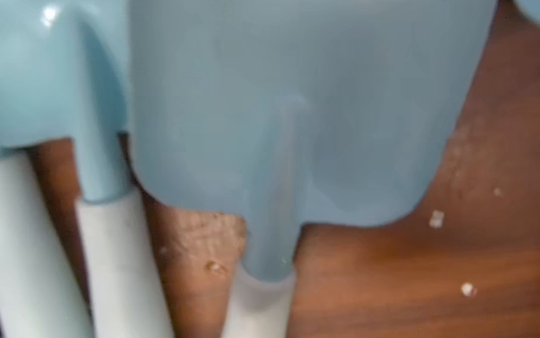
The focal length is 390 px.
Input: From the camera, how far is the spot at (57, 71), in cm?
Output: 9.6 centimeters
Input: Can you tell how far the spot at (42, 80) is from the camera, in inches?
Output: 3.8 inches
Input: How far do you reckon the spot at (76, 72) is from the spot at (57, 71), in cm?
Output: 0.6 centimeters
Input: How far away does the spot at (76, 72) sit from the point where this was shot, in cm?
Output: 9.4 centimeters
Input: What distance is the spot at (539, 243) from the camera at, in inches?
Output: 4.7 inches
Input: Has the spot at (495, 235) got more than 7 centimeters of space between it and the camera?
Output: yep
